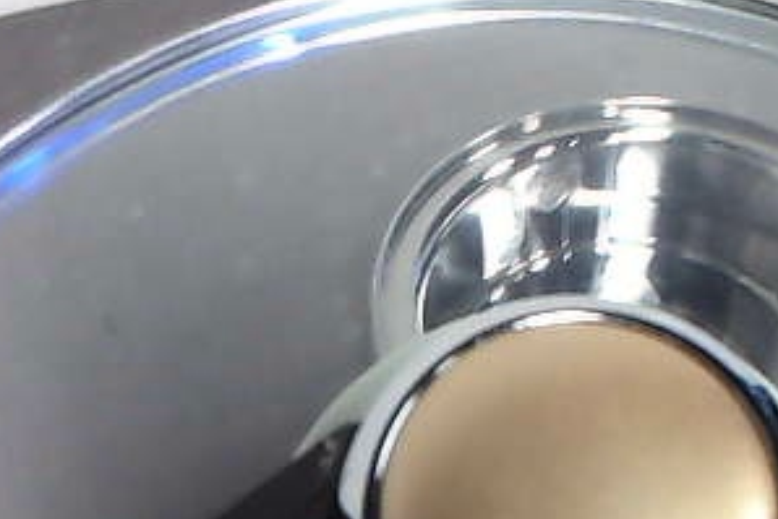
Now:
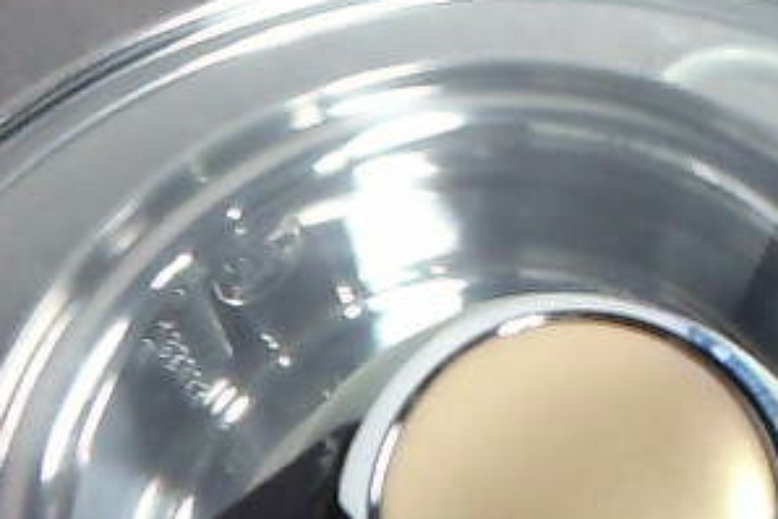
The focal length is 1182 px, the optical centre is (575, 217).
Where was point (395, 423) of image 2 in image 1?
moved
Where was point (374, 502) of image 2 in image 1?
moved
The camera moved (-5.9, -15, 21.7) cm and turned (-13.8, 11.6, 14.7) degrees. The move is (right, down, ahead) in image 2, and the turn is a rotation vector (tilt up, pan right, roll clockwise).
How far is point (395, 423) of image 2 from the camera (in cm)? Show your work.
In image 1: it moved, so can't triangulate
Depth by eye ~ 10.9 cm
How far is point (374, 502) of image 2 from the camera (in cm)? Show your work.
In image 1: it moved, so can't triangulate
Depth by eye ~ 10.6 cm
